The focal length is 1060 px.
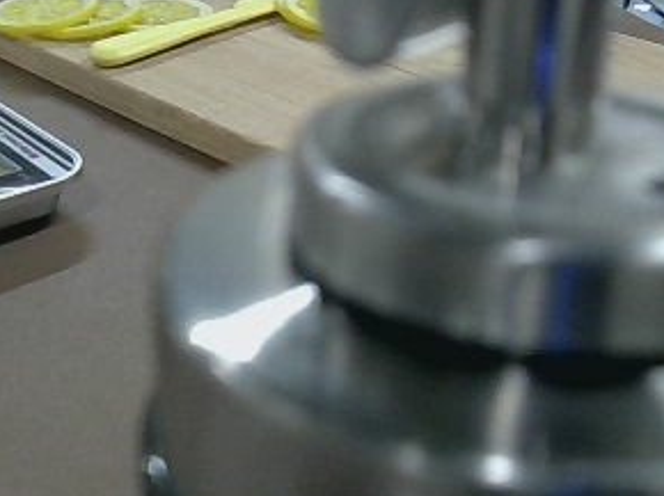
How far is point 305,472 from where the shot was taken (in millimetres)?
228

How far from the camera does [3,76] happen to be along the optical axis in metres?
0.55

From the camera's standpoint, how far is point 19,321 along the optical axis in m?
0.36

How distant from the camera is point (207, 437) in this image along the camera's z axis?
251mm

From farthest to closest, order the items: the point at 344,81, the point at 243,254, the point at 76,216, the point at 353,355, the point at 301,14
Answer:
the point at 301,14 → the point at 344,81 → the point at 76,216 → the point at 243,254 → the point at 353,355

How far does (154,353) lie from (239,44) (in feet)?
0.81

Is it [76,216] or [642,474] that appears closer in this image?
[642,474]

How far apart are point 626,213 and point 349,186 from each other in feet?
0.23

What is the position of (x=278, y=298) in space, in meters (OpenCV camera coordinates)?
(-0.014, 0.013, 0.268)

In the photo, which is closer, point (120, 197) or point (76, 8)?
point (120, 197)

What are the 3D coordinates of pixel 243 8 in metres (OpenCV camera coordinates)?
(-0.047, -0.129, 0.576)

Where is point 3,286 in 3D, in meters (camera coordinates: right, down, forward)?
(-0.115, 0.014, 0.375)

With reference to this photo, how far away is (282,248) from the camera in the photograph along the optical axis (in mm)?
294

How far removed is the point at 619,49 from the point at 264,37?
18.4 cm

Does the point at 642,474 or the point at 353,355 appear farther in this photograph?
the point at 353,355

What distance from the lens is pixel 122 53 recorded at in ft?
1.69

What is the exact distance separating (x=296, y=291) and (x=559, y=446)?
0.261 feet

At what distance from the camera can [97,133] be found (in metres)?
0.49

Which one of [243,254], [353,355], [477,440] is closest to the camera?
[477,440]

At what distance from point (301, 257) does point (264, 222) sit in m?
0.05

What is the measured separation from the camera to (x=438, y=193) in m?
0.25

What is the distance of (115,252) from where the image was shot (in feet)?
1.30

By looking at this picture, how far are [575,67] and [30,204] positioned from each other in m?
0.23
